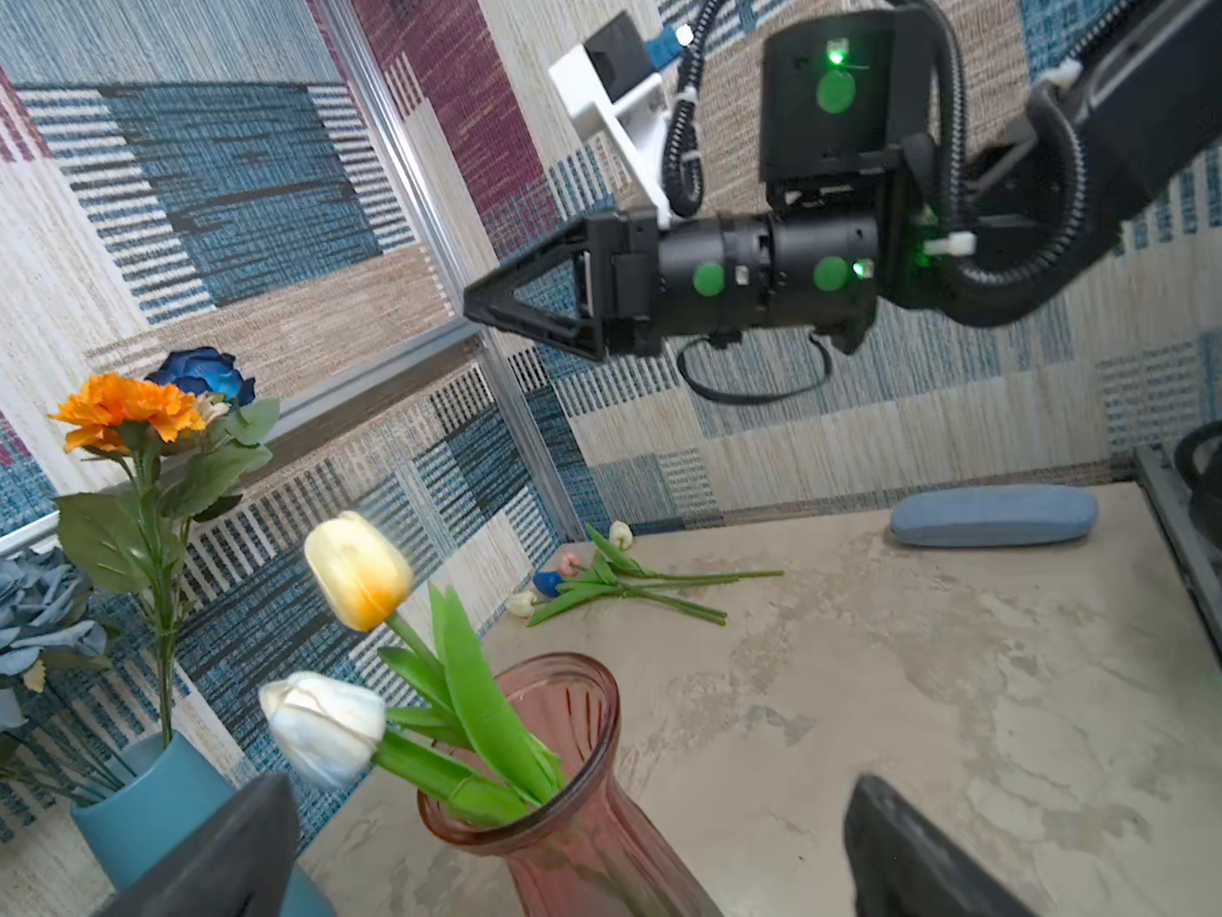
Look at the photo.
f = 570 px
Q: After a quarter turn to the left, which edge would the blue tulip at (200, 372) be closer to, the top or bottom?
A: Bottom
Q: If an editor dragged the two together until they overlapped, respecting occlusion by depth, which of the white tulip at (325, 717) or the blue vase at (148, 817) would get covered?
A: The blue vase
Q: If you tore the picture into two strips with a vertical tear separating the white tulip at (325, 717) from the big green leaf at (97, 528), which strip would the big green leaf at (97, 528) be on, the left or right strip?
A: Left
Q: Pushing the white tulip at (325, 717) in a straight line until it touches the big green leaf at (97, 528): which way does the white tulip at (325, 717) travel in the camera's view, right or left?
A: Left
